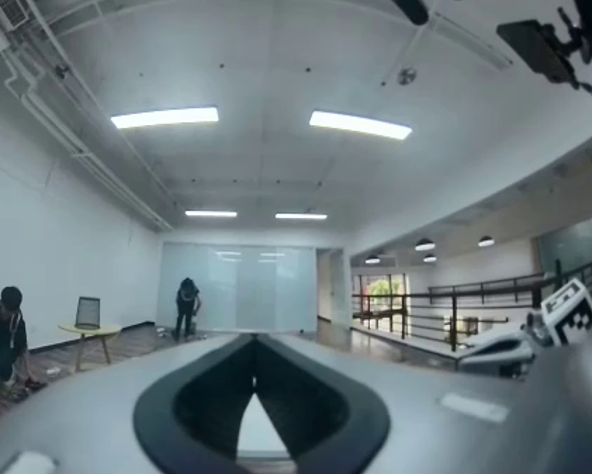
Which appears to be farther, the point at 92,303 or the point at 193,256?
the point at 193,256

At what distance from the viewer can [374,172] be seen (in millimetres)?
4456

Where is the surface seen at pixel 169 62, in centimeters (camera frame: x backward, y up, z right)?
(-167.7, 196.4, -129.7)

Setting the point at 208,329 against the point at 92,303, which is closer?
the point at 92,303

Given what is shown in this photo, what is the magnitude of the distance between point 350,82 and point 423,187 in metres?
2.054

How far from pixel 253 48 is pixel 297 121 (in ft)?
4.279

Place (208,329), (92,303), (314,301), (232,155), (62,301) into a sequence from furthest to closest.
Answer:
(314,301), (208,329), (232,155), (62,301), (92,303)

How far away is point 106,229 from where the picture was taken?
2.734 m

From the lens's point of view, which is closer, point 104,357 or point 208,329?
point 104,357

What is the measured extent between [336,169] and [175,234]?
4.207 meters

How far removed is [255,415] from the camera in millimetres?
510

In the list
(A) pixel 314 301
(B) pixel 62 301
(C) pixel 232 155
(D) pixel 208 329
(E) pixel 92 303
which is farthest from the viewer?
(A) pixel 314 301

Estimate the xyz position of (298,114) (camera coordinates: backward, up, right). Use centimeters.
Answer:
(-283.6, 174.5, 9.2)

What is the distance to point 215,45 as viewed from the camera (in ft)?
5.386

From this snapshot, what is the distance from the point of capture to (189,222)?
5073 millimetres

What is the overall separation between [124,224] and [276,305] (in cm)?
388.8

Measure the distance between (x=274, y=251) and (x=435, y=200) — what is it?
12.005 feet

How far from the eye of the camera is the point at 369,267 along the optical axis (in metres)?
5.483

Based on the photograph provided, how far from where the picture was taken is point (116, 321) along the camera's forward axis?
291.5 centimetres

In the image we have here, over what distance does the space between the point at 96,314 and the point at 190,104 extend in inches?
107.36

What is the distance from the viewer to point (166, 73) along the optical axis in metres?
1.801

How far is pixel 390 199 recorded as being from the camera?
426.0cm

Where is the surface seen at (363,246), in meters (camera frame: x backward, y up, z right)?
(-5.294, -0.241, 1.663)
